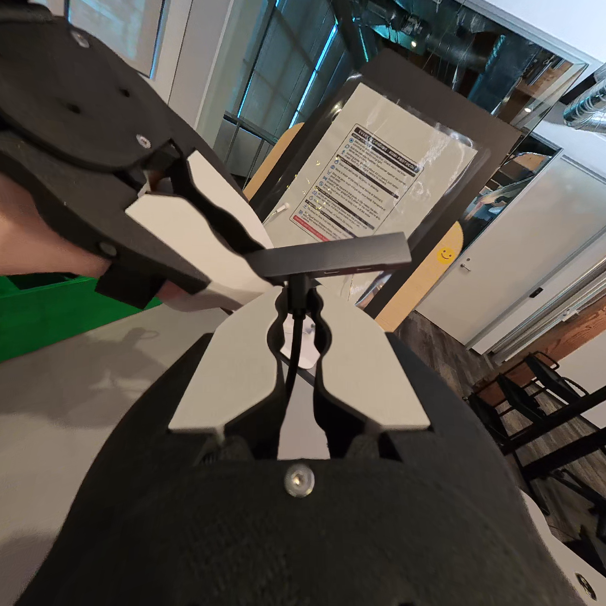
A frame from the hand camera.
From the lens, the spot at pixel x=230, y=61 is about 2.736 m away.
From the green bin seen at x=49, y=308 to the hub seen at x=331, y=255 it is 0.278 m.
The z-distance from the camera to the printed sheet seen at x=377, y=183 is 0.392 m.
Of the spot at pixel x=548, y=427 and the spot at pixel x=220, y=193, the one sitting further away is the spot at pixel x=548, y=427.
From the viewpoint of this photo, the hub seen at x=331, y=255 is 0.142 m away.
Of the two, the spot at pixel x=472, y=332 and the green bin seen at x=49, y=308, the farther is the spot at pixel x=472, y=332.
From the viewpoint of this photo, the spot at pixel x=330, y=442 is 0.373 m away.
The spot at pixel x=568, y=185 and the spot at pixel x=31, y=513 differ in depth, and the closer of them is the spot at pixel x=31, y=513.
